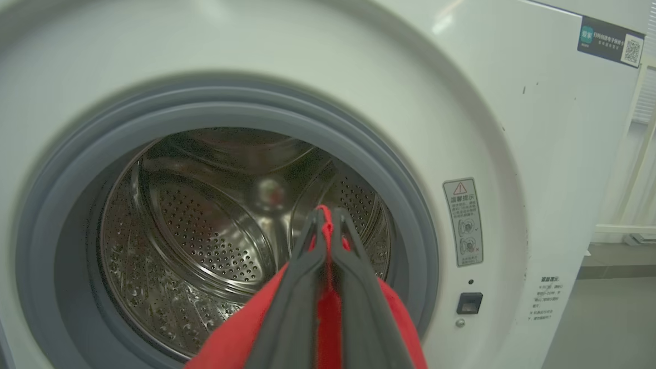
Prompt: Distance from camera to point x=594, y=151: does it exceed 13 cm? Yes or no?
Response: Yes

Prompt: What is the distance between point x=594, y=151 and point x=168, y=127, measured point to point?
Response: 28.8 cm

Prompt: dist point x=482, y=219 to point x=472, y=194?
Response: 2.3 cm

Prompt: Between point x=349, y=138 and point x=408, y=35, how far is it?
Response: 7.0 cm

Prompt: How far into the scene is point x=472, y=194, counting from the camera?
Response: 19.7 cm

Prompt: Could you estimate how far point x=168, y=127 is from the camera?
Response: 16.5 cm

